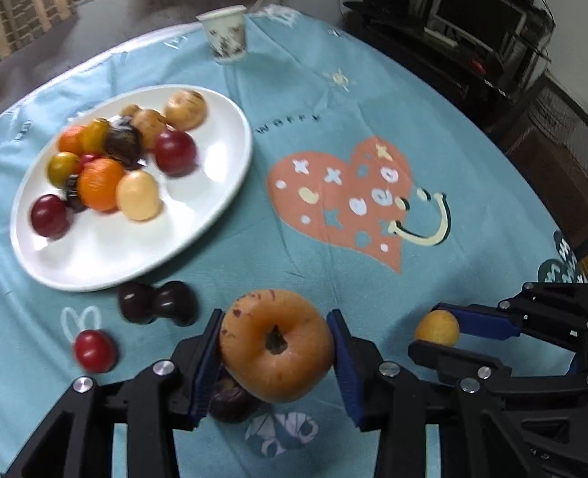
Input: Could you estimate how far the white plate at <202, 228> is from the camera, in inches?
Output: approximately 6.8 inches
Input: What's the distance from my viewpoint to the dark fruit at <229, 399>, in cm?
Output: approximately 14.1 centimetres
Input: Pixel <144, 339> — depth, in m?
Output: approximately 0.168 metres
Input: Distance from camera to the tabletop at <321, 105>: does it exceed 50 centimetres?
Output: no
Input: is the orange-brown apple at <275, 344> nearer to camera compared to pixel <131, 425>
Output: no
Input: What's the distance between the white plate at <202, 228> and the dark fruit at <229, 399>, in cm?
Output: approximately 10.9 centimetres
